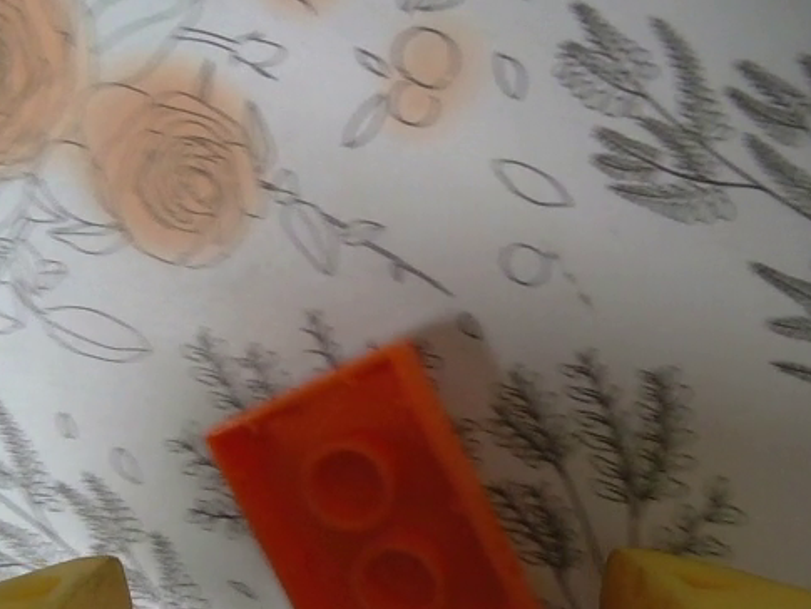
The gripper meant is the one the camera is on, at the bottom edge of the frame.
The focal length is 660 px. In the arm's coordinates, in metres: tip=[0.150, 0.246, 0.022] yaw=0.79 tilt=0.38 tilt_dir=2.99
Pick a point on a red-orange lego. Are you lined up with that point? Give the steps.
Red-orange lego: at (350, 475)
Going straight down, the gripper lands at: (366, 583)
Offset right in the picture ≈ -0.002 m
Offset up in the picture ≈ 0.016 m
Picture right, in the arm's axes = (cos(yaw), sin(yaw)) = (cos(0.79), sin(0.79)) = (0.704, 0.710)
Picture up, in the arm's axes = (-sin(yaw), cos(yaw)) = (-0.710, 0.704)
Move = offset right · picture right + offset up · picture up = -0.002 · (0.704, 0.710) + 0.016 · (-0.710, 0.704) = (-0.013, 0.010) m
Target = tip + move = (0.150, 0.246) + (-0.013, 0.010) = (0.137, 0.256) m
Distance to move = √((-0.013)² + 0.010²) = 0.016 m
Lined up (within 0.02 m)? 0.016 < 0.02, so yes
